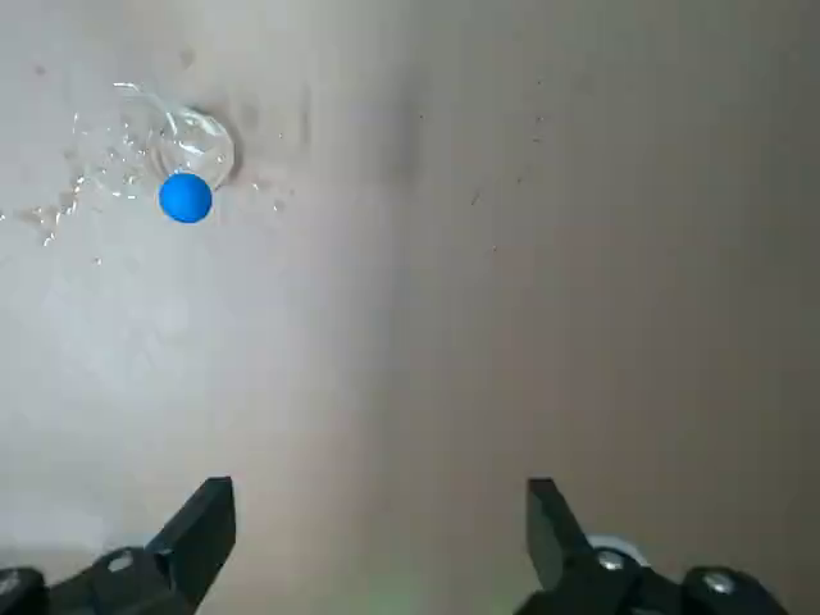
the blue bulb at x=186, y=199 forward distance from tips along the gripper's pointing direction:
0.19 metres
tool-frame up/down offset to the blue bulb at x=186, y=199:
Up by 0.11 metres
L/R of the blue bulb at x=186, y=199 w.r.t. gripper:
Left
